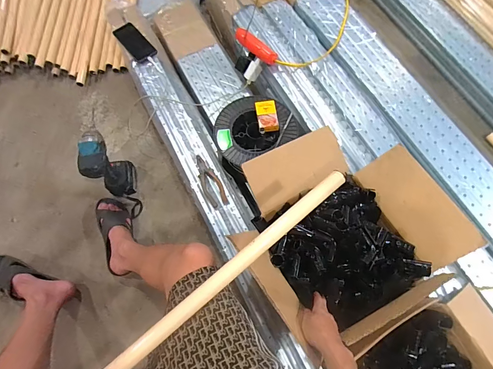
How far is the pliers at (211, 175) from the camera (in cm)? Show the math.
Opposite edges: (198, 155), (216, 208)
Actual size parallel to the image plane ≈ 16.1 cm
Size in pixels = sqrt((216 - 198)^2 + (208 - 155)^2) = 56 px
Focal length ≈ 300 px
Distance from the camera = focal length * actual size / size in pixels = 300 * 16.1 / 56 = 86.2 cm
